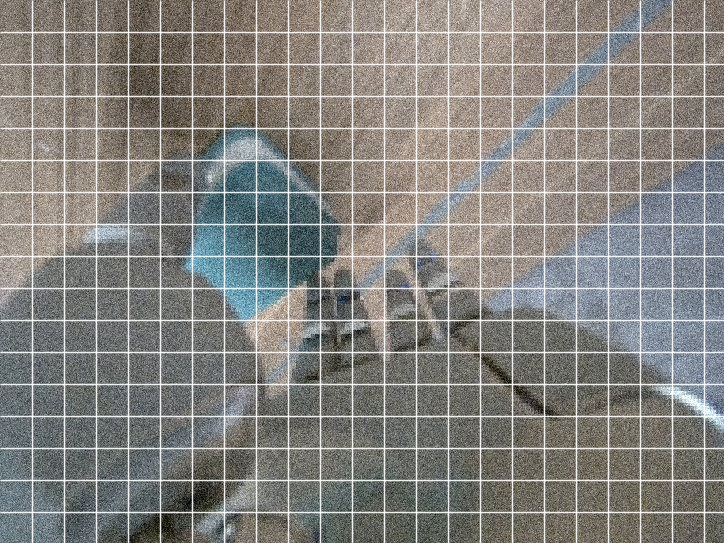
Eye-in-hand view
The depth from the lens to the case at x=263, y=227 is 13.4cm.
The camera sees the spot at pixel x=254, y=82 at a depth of 13.4cm.
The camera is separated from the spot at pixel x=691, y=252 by 38.3cm.
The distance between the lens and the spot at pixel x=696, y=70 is 26.2cm.
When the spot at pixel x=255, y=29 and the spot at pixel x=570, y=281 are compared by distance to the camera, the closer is the spot at pixel x=255, y=29.
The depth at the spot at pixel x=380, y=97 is 16.8cm.
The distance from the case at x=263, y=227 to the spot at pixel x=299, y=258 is 2.3cm.
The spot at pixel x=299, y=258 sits 14.9cm from the camera.
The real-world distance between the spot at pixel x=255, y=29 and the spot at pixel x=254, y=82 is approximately 1.8cm.
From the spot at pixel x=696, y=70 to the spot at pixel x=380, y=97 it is 23.1cm.
